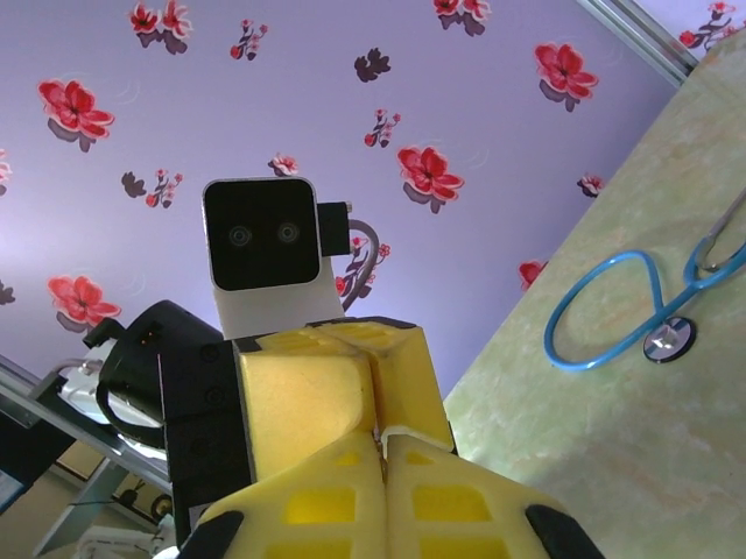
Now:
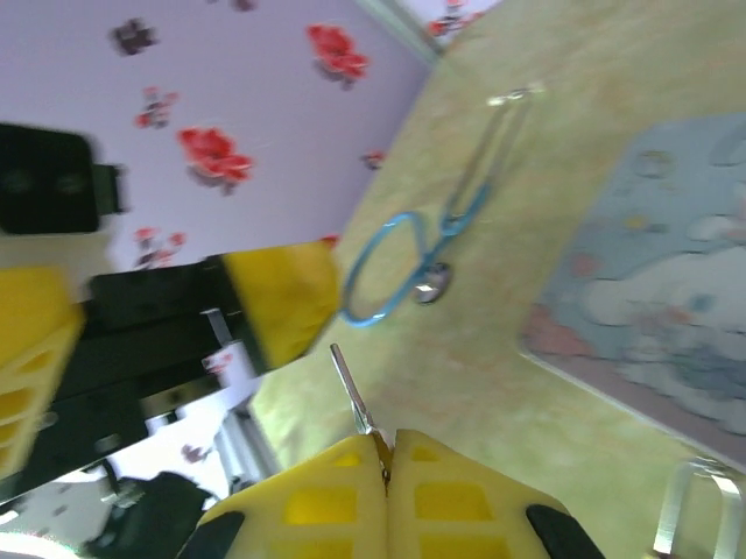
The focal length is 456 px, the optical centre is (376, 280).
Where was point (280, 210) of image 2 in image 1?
[483, 231]
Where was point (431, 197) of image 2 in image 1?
[668, 238]
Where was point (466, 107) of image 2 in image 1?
[729, 135]
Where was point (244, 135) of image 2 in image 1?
[458, 156]
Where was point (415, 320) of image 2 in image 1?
[642, 378]
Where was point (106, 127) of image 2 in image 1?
[340, 145]
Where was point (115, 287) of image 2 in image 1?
moved
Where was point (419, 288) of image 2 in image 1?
[650, 341]
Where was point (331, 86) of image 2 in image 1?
[555, 107]
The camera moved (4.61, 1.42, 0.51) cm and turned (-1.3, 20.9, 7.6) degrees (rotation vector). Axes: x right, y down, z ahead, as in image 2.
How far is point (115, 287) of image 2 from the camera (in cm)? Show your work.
Match in image 1: it moved, so can't triangulate
Estimated depth ≈ 18.3 cm
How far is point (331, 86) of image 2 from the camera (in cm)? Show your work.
Match in image 1: (555, 107)
Lens distortion: small
Without the rotation = (555, 107) rotated by (1.3, -20.9, -7.6) degrees = (358, 96)
Parallax in x = 358 - 331 = 27 px
Pixels from centre = 358 - 376 = -18 px
Depth = (focal length · move right - pixels from centre · move ahead) / parallax = (456 · 4.61 - (-18) · 0.51) / 27 = (2102.16 - (-9.18)) / 27 = 2111.34 / 27 = 78.2 cm
